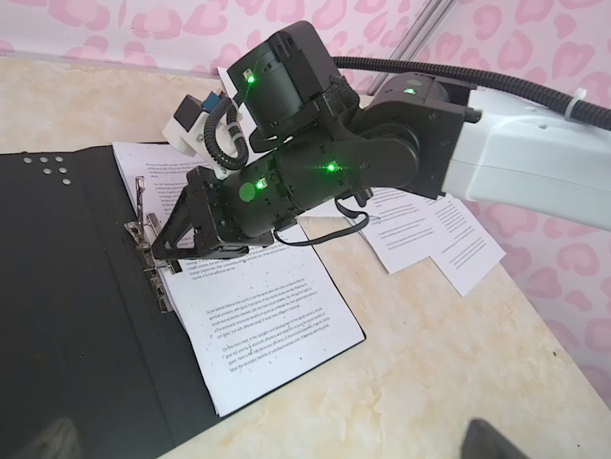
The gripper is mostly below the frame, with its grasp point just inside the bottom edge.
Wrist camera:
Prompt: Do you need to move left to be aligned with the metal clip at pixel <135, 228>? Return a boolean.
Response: True

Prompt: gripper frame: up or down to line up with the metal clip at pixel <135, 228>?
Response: Down

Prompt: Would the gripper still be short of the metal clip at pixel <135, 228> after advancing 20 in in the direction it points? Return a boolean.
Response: False

